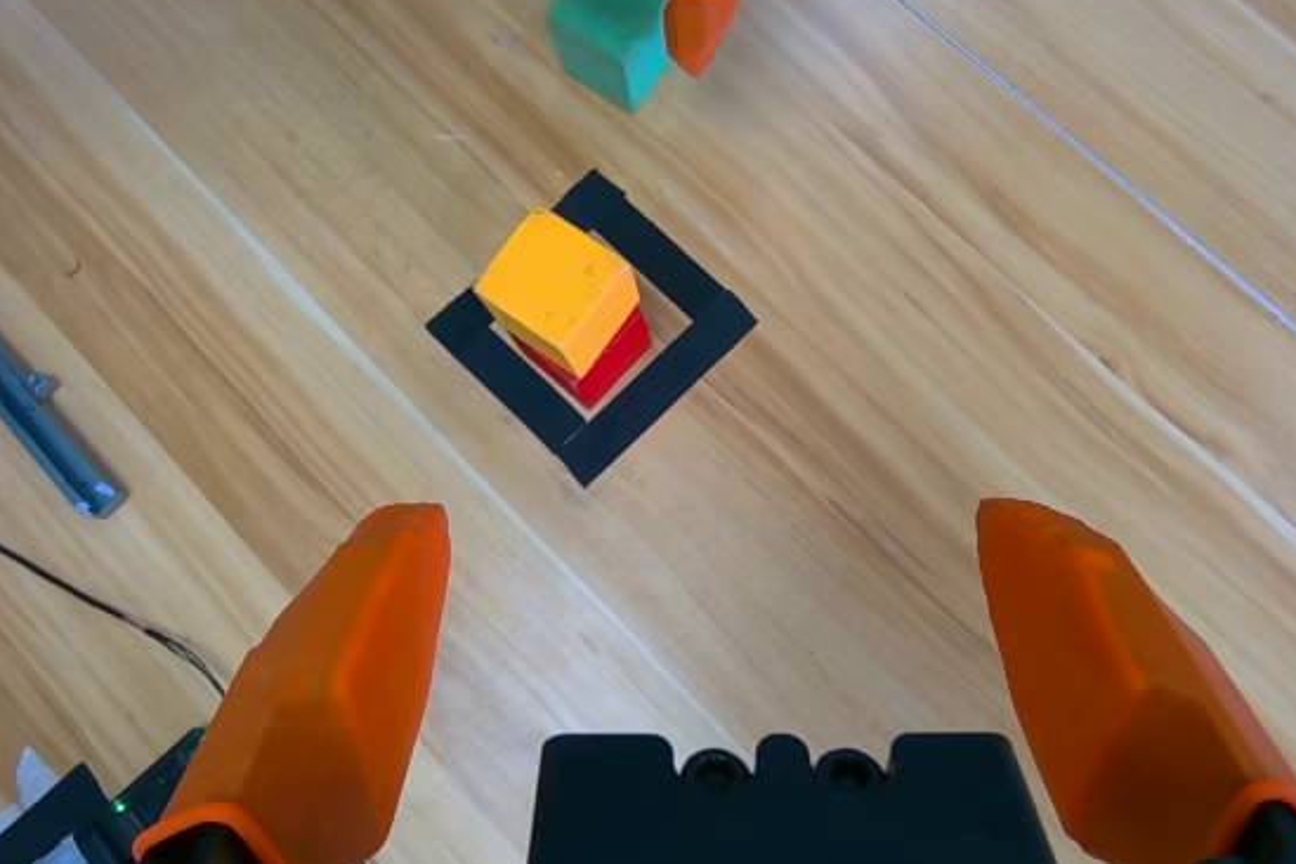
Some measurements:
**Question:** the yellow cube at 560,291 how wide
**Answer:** Approx. 4.8 centimeters.

